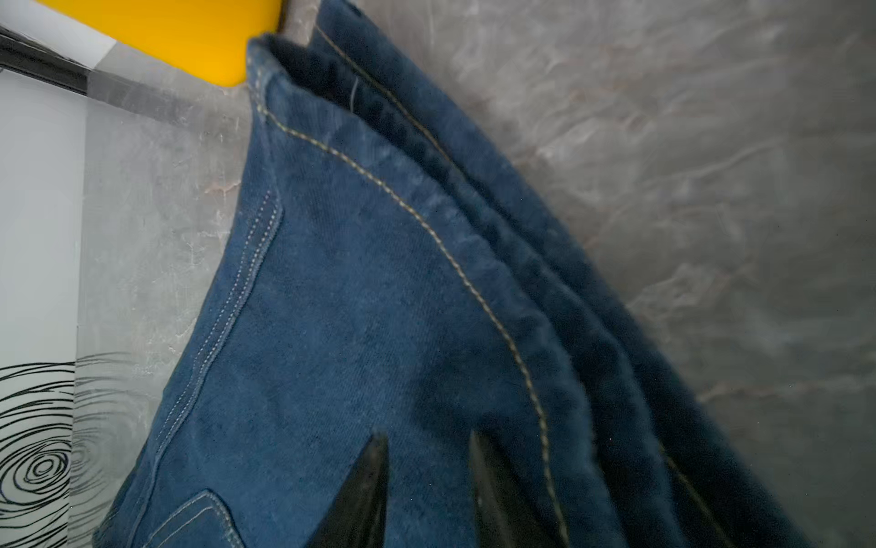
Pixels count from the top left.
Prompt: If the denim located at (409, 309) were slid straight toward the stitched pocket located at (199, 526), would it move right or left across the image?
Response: Left.

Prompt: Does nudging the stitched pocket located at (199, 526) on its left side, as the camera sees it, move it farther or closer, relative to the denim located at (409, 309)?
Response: Closer.

